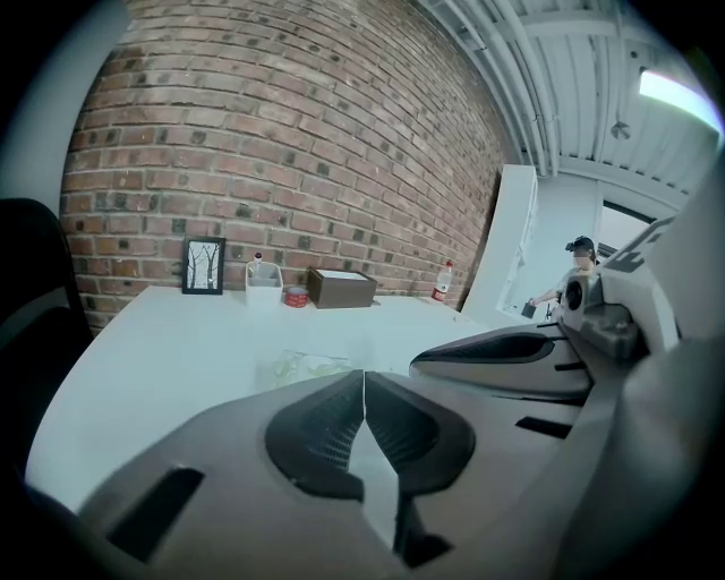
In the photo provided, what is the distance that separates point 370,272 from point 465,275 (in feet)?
3.085

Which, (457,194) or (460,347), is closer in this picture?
(460,347)

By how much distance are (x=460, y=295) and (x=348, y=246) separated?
1.138 m

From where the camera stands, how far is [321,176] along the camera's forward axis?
456 mm

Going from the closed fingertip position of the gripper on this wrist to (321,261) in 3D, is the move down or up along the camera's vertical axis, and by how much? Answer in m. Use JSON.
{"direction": "up", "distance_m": 0.143}

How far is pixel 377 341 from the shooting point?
402mm

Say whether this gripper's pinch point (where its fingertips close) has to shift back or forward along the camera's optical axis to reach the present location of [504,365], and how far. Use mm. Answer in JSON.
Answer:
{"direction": "back", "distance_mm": 41}

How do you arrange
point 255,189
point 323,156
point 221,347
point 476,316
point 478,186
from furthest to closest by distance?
point 476,316 → point 478,186 → point 323,156 → point 255,189 → point 221,347

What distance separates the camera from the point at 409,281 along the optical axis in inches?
33.94

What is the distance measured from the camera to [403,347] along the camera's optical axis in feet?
1.324

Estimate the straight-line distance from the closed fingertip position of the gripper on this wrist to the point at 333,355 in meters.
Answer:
0.231

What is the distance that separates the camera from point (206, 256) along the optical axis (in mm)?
349

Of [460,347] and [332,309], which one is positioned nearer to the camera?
[460,347]

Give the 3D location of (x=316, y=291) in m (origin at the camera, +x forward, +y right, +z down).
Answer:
(0.483, -0.133, 0.012)

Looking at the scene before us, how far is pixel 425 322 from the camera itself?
22.94 inches

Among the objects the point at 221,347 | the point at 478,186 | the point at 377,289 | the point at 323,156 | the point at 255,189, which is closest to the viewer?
the point at 221,347

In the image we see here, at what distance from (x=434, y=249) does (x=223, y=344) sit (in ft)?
3.138

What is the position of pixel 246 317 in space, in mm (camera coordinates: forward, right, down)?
(338, -261, 68)

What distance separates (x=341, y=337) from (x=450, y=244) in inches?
35.55

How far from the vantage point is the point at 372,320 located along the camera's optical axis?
1.646 ft

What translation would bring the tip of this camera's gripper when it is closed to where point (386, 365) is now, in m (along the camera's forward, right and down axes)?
(0.216, 0.041, 0.104)

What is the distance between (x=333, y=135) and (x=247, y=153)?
258mm

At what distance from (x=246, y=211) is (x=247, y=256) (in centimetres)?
12.6

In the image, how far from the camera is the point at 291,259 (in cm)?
50.7

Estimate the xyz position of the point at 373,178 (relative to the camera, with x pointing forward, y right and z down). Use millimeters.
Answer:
(548, 37, -389)

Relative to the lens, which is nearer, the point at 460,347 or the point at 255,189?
the point at 460,347

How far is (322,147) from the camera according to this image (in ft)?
1.379
